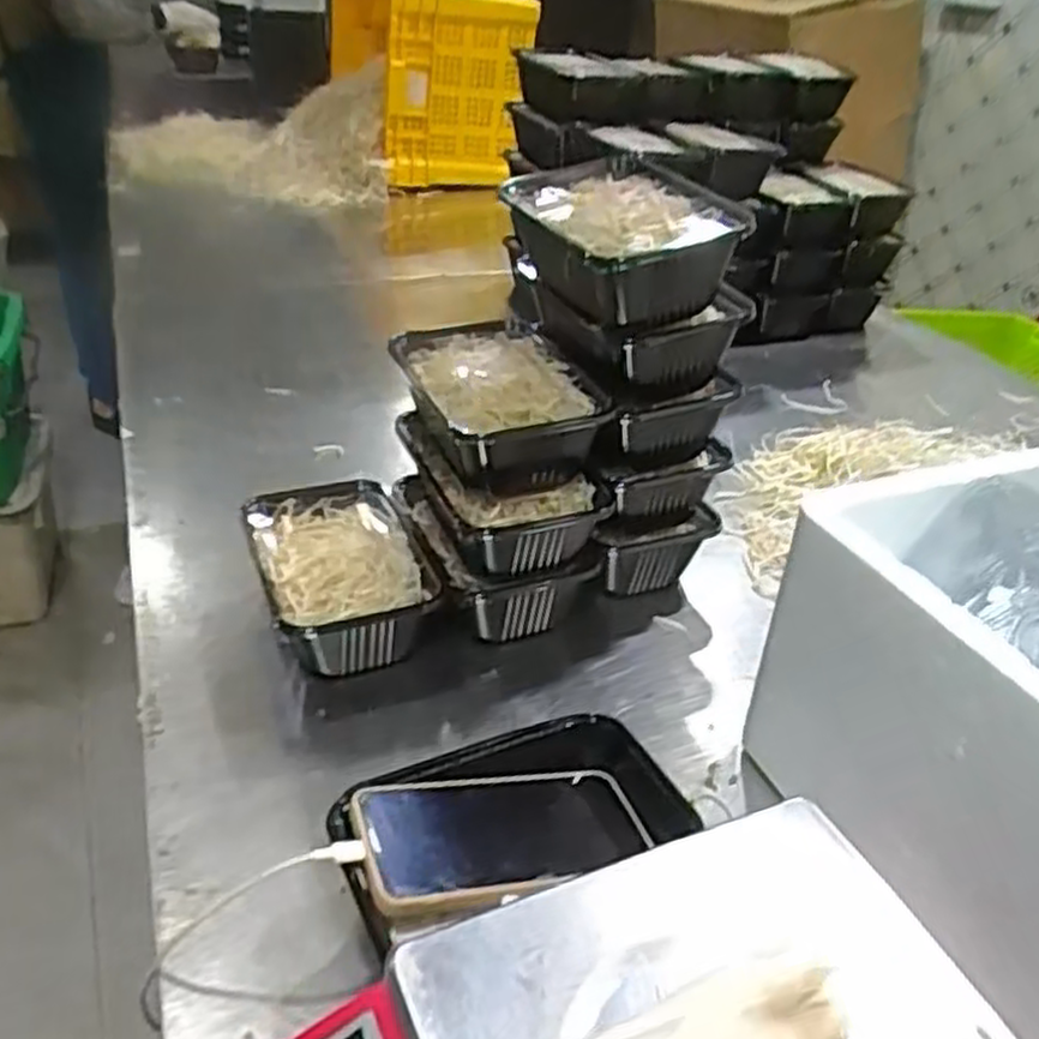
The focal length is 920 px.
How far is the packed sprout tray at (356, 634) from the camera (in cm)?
72.1
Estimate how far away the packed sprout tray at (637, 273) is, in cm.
64.9
